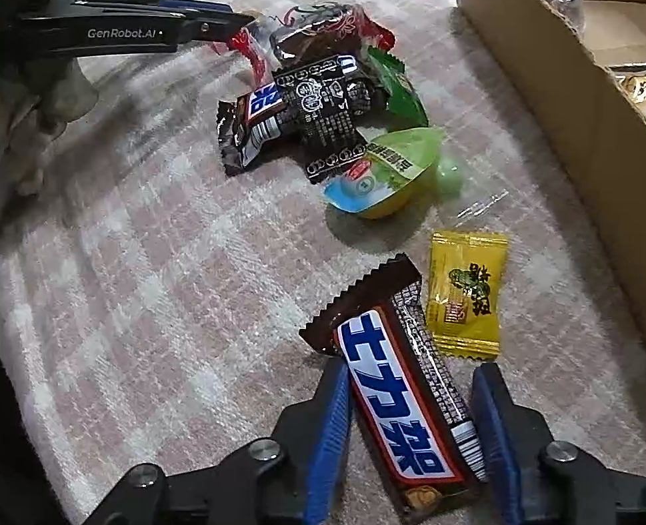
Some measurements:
Prompt: Estimate the camera's range to the spot at x=573, y=63.
A: 11.3 inches B: 7.0 inches C: 18.3 inches D: 4.3 inches
Response: D

Prompt: How far would I have to move to get from the spot at x=451, y=305 to the spot at x=199, y=352 in a straight line?
A: 2.5 inches B: 3.7 inches
Response: B

Prompt: Can you tell if the spot at x=288, y=310 is closer to the camera than the spot at x=295, y=50?
A: No B: Yes
Response: B

Prompt: Work out whether the spot at x=405, y=239 or the spot at x=451, y=305 is the more distant one.
A: the spot at x=405, y=239 B: the spot at x=451, y=305
Response: A

Prompt: Any idea how far the spot at x=573, y=63 is from the spot at x=199, y=445?
A: 5.1 inches B: 7.4 inches
Response: B

